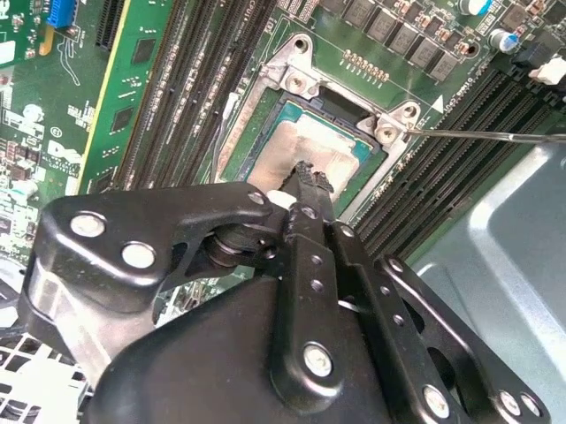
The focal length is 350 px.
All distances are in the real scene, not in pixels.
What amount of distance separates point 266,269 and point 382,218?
3.86 inches

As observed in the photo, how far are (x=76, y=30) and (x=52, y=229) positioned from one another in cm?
11.5

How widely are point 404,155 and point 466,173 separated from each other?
34 mm

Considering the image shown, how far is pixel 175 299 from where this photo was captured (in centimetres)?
21.8

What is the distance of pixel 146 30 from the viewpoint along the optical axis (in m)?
0.122

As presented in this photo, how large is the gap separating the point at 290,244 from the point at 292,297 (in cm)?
2.4

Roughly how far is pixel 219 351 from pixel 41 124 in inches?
6.18

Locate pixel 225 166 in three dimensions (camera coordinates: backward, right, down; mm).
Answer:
(-170, -27, -21)

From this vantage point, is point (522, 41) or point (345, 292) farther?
point (522, 41)

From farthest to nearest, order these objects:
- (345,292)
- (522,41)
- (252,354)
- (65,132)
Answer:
1. (65,132)
2. (522,41)
3. (345,292)
4. (252,354)

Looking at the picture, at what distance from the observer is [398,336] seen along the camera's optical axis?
78mm

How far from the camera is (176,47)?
0.458ft

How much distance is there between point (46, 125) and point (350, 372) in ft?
0.558

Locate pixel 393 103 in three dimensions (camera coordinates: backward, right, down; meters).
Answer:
(-0.154, 0.049, -0.047)

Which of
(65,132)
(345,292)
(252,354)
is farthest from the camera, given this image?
(65,132)

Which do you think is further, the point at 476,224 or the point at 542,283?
the point at 476,224

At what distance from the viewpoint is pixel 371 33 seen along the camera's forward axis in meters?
0.133

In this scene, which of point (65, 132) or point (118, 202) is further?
point (65, 132)

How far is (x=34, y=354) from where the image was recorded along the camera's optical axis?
0.238 meters

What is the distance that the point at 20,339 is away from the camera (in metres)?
0.241

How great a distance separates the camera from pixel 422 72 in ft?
0.479

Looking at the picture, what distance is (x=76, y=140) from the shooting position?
0.545 ft

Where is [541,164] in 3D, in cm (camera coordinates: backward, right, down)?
(-16.3, 12.2, -2.1)
